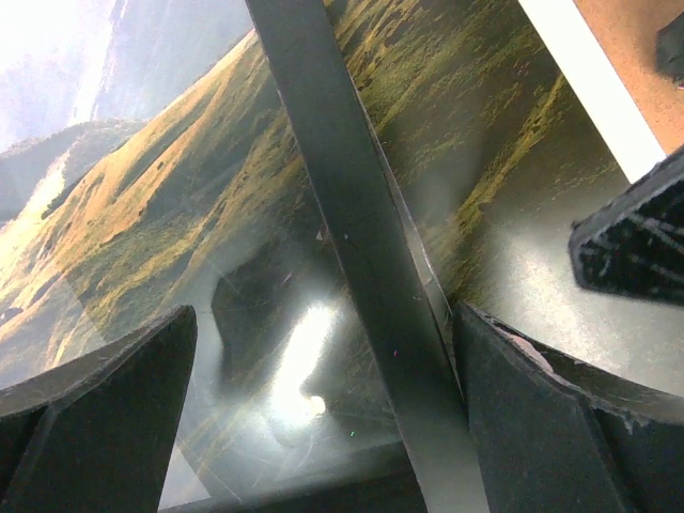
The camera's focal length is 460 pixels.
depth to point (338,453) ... 16.8 centimetres
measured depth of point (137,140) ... 16.7 centimetres
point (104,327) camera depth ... 17.7 centimetres
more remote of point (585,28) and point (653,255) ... Point (585,28)
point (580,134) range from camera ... 14.9 centimetres
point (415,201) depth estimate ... 15.5 centimetres
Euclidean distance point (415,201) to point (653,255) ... 8.1 centimetres
